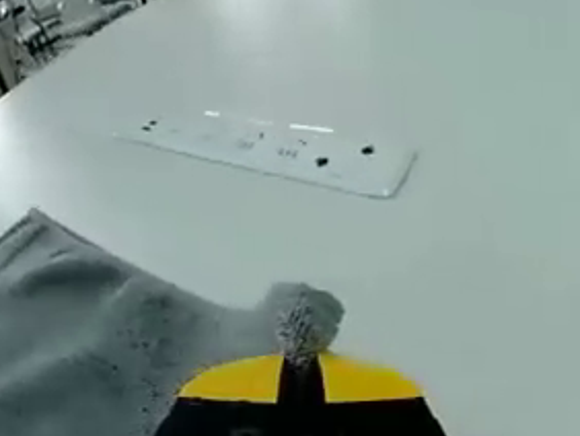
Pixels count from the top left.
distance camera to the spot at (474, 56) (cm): 36.9
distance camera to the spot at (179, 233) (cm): 29.1
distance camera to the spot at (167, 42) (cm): 60.2
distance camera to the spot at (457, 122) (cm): 30.6
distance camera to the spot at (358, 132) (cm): 32.4
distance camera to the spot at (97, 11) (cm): 267.9
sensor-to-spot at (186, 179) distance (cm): 33.3
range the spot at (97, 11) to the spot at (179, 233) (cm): 311.0
